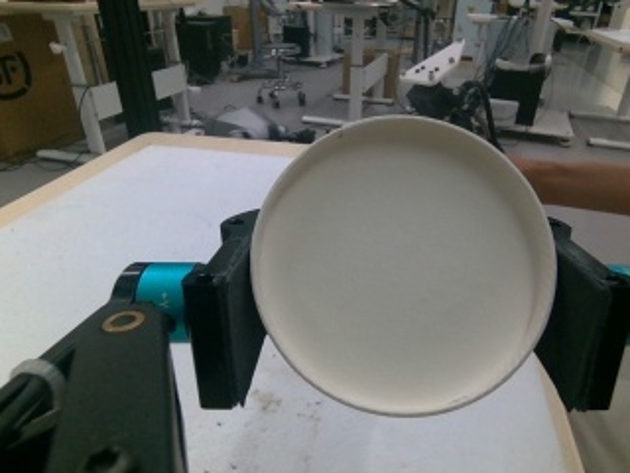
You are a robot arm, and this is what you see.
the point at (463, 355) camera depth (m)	0.08
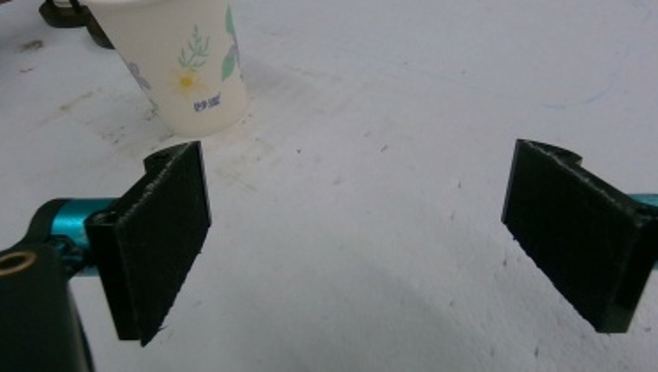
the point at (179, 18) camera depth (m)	0.17
